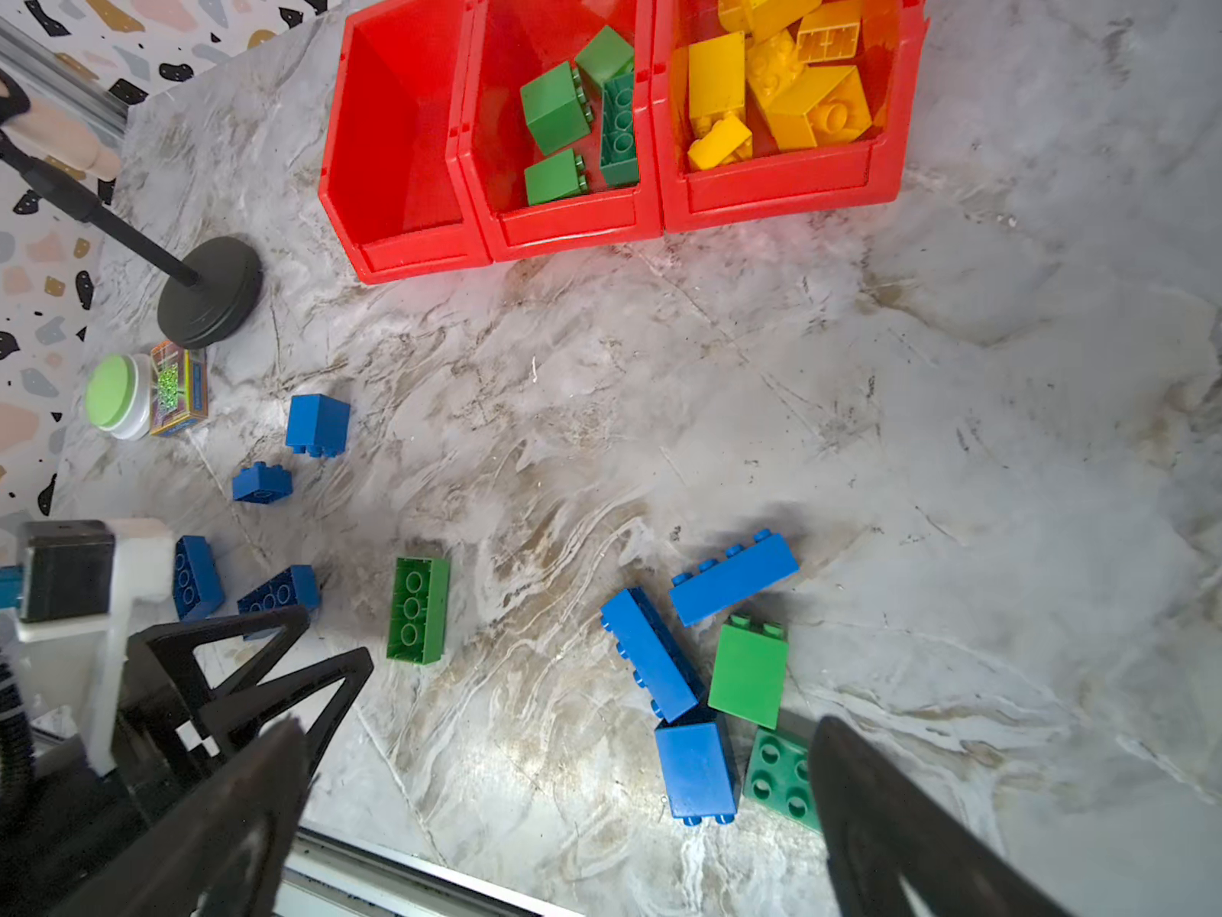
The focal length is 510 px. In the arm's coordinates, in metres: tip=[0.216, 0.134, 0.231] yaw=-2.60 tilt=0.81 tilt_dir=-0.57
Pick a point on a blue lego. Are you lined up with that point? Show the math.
Blue lego: at (709, 590)
Where the gripper would land if it went straight down: (718, 639)
Gap right in the picture ≈ 0.002 m
Gap up in the picture ≈ 0.026 m
Picture right, in the arm's axes = (cos(yaw), sin(yaw)) = (cos(-2.60), sin(-2.60)) = (-0.857, -0.516)
Picture up, in the arm's axes = (-sin(yaw), cos(yaw)) = (0.516, -0.857)
Move = gap right × picture right + gap up × picture up = 0.002 × (-0.857, -0.516) + 0.026 × (0.516, -0.857) = (0.012, -0.023) m
Target = tip + move = (0.216, 0.134) + (0.012, -0.023) = (0.228, 0.111) m
Distance to move = √(0.012² + (-0.023)²) = 0.026 m
Lined up (within 0.02 m)? 0.026 ≥ 0.02, so no
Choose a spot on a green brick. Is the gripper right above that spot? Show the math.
Green brick: at (749, 670)
Where the gripper would land if it went straight down: (718, 639)
Gap right in the picture ≈ 0.018 m
Gap up in the picture ≈ -0.009 m
Picture right, in the arm's axes = (cos(yaw), sin(yaw)) = (cos(-2.60), sin(-2.60)) = (-0.857, -0.516)
Picture up, in the arm's axes = (-sin(yaw), cos(yaw)) = (0.516, -0.857)
Move = gap right × picture right + gap up × picture up = 0.018 × (-0.857, -0.516) + (-0.009) × (0.516, -0.857) = (-0.020, -0.002) m
Target = tip + move = (0.216, 0.134) + (-0.020, -0.002) = (0.196, 0.132) m
Distance to move = √((-0.020)² + (-0.002)²) = 0.02010 m
Lined up (within 0.02 m)? 0.02010 ≥ 0.02, so no
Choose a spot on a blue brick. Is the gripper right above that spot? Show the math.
Blue brick: at (317, 415)
Where the gripper would land if it went straight down: (718, 639)
Gap right in the picture ≈ -0.283 m
Gap up in the picture ≈ 0.150 m
Picture right, in the arm's axes = (cos(yaw), sin(yaw)) = (cos(-2.60), sin(-2.60)) = (-0.857, -0.516)
Picture up, in the arm's axes = (-sin(yaw), cos(yaw)) = (0.516, -0.857)
Move = gap right × picture right + gap up × picture up = -0.283 × (-0.857, -0.516) + 0.150 × (0.516, -0.857) = (0.320, 0.017) m
Target = tip + move = (0.216, 0.134) + (0.320, 0.017) = (0.536, 0.151) m
Distance to move = √(0.320² + 0.017²) = 0.320 m
Lined up (within 0.02 m)? 0.320 ≥ 0.02, so no
